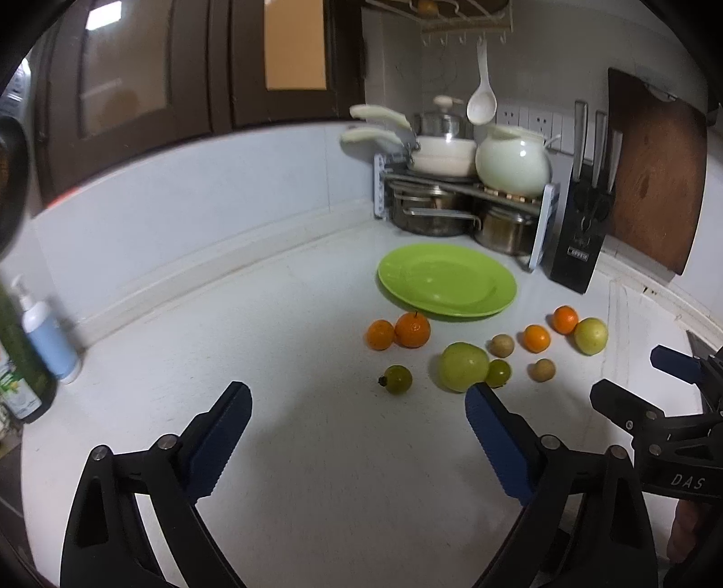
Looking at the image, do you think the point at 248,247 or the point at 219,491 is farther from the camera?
the point at 248,247

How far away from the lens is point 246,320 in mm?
365

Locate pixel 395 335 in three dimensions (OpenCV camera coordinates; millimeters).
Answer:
(44, 34, 327)

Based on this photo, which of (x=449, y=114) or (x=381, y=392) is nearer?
(x=381, y=392)

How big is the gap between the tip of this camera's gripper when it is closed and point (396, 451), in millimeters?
123

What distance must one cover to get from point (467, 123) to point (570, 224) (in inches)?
11.71

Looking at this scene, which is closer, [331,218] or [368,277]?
[368,277]

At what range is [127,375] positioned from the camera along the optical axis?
271mm

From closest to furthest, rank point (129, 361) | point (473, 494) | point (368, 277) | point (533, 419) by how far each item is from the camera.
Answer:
point (473, 494)
point (533, 419)
point (129, 361)
point (368, 277)

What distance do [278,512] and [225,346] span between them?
0.713 feet

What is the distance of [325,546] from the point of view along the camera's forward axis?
14.5 centimetres

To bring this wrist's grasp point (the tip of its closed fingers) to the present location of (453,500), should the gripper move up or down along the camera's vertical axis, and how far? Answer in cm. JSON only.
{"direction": "down", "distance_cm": 11.5}

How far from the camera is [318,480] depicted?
0.19 meters

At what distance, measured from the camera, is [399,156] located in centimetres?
61.1

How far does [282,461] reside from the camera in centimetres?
20.4

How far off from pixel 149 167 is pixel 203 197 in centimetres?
11.6

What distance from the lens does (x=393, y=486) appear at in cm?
18.4

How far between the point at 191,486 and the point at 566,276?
0.56 m

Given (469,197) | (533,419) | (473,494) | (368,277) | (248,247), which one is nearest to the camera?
(473,494)

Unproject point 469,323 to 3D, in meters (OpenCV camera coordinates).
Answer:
(0.145, 0.022, 0.343)

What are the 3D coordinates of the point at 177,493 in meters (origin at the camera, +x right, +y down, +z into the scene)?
(-0.043, 0.044, 0.044)

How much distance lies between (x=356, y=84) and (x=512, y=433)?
2.500ft

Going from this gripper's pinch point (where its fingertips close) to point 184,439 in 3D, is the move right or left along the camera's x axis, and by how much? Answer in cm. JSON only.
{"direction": "left", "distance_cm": 5.3}

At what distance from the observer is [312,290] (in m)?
0.42

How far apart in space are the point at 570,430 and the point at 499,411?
0.22 metres

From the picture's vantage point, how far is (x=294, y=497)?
177 millimetres

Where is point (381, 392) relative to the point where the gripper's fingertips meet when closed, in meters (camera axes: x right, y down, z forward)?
(0.023, 0.049, 0.134)
